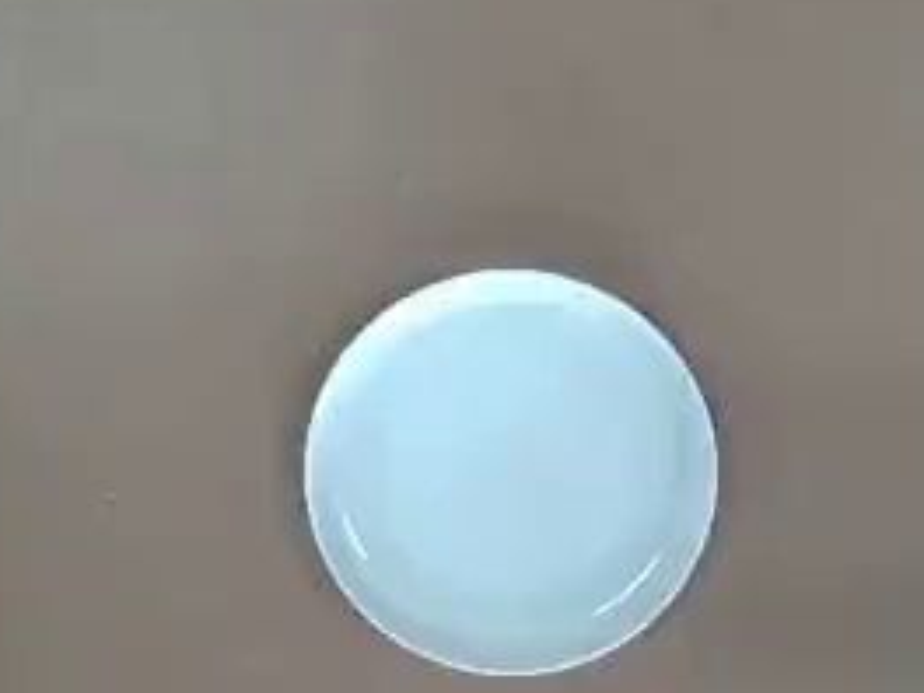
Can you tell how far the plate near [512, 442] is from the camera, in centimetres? 61.8
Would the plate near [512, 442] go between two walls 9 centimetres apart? Nope.
